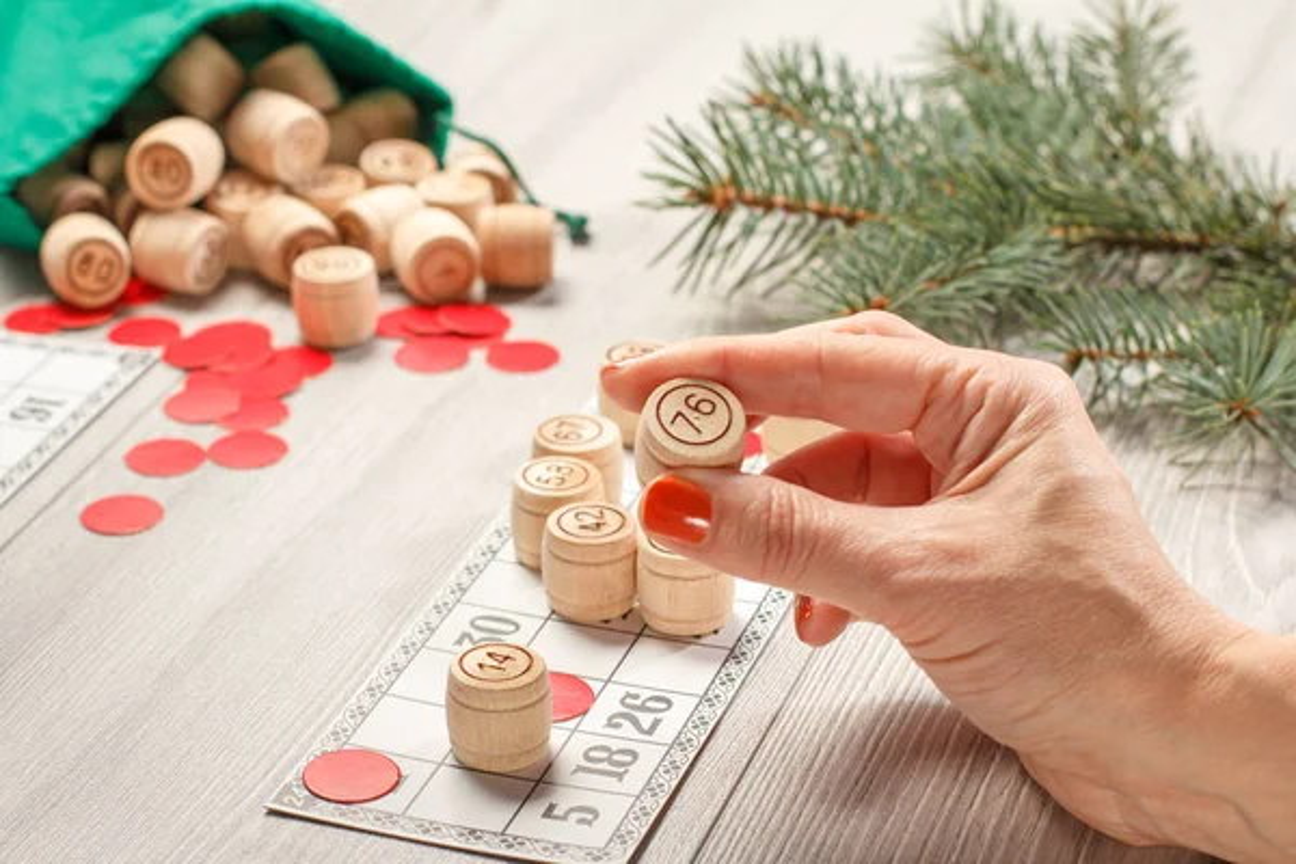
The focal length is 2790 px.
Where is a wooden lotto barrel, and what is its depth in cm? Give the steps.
Position in the image: (497, 707)
Endpoints: (495, 642), (502, 772)
Apparent size = sqrt((502 - 495)^2 + (772 - 642)^2) = 130 px
Actual size: about 2.6 cm
Depth = focal length * actual size / apparent size = 2790 * 2.6 / 130 = 55.8 cm
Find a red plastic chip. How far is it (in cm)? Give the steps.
Position in the image: (351, 776)
Endpoints: (303, 778), (398, 774)
Apparent size = sqrt((398 - 303)^2 + (778 - 774)^2) = 95 px
Actual size: about 1.9 cm
Depth = focal length * actual size / apparent size = 2790 * 1.9 / 95 = 55.8 cm
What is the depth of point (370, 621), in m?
0.612
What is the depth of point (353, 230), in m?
0.757
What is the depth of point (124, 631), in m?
0.607
